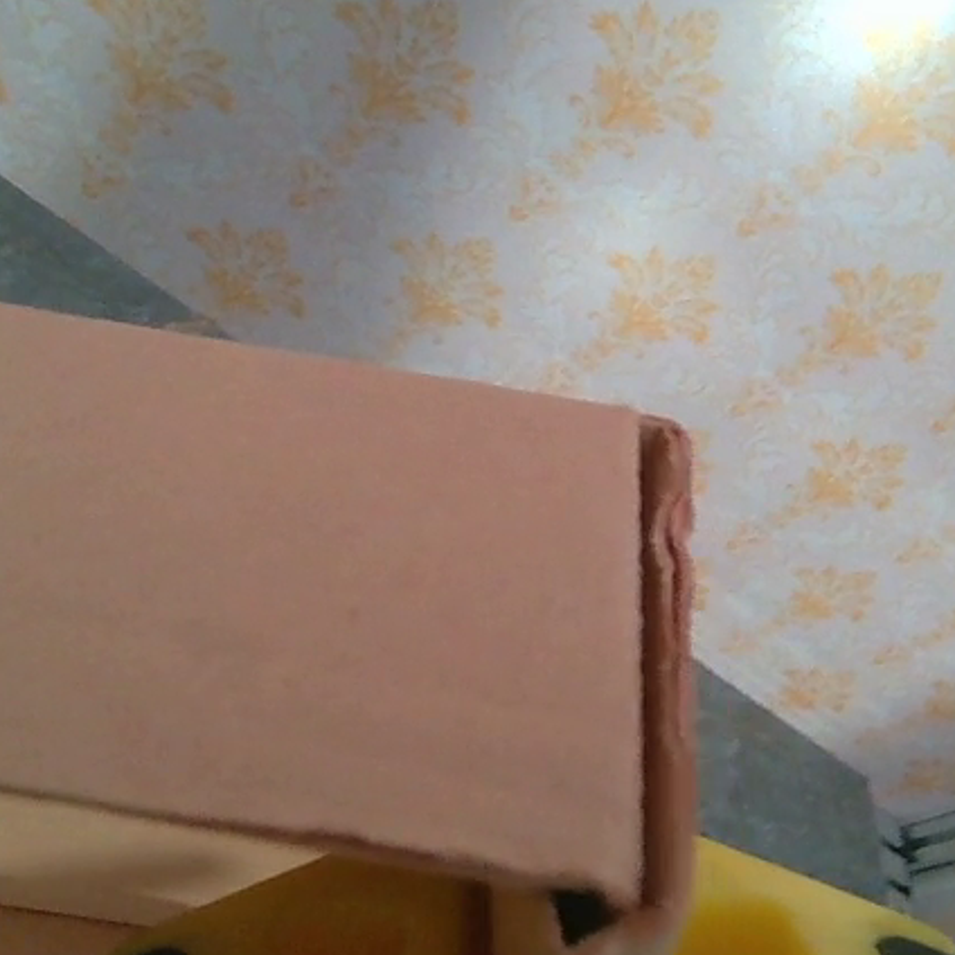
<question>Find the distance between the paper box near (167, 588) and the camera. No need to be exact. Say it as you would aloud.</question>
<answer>Fifty-four millimetres</answer>
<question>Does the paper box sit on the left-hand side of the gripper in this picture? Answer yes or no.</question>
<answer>Yes</answer>
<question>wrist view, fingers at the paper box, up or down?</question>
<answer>Up</answer>
